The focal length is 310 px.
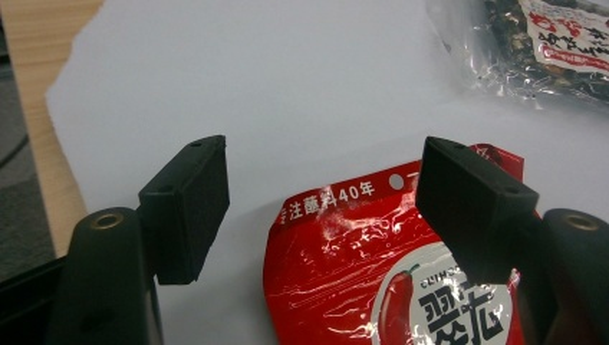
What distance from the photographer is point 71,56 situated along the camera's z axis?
7.12 inches

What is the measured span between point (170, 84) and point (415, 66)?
17.5 cm

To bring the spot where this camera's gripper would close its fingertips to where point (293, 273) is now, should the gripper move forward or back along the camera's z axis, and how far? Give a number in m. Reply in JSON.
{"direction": "forward", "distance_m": 0.021}

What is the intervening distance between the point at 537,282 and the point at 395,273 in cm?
7.7

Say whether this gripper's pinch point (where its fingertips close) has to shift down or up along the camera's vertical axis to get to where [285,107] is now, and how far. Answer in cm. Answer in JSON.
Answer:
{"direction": "up", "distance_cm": 3.6}

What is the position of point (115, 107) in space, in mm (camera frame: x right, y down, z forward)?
(-102, -36, 168)

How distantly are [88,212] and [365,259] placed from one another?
0.414 ft

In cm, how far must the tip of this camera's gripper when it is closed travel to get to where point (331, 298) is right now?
6.1

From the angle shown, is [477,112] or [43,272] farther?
[477,112]

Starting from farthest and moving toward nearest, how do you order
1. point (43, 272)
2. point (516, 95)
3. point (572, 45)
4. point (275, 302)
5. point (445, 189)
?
point (572, 45) → point (516, 95) → point (275, 302) → point (445, 189) → point (43, 272)

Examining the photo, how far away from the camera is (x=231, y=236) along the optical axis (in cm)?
14.4

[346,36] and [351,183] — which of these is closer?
[351,183]

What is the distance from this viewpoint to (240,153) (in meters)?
0.168

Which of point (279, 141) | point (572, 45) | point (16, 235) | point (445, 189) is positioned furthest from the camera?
point (16, 235)

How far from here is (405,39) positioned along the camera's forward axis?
25.1 cm

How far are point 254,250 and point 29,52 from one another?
7.74 inches

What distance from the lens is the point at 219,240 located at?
5.61 inches

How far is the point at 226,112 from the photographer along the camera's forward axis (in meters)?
0.180

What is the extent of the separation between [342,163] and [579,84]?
7.83 inches

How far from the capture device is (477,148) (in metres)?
0.171

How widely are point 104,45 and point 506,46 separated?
286 mm

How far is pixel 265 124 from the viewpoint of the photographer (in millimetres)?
181

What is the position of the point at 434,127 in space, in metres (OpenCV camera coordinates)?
(0.087, -0.030, 0.207)

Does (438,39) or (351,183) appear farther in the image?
(438,39)

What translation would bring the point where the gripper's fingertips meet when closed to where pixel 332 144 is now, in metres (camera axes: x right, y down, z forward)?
(0.012, -0.012, 0.075)

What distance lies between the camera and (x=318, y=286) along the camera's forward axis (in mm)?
130

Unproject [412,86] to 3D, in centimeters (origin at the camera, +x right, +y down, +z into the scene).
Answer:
(7.8, -6.2, 22.3)
